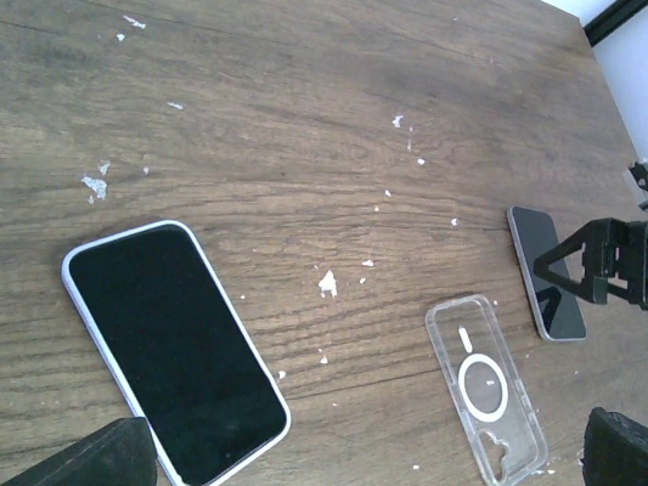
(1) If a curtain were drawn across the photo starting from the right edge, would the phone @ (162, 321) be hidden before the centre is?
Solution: no
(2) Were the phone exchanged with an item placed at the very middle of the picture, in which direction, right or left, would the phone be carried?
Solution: right
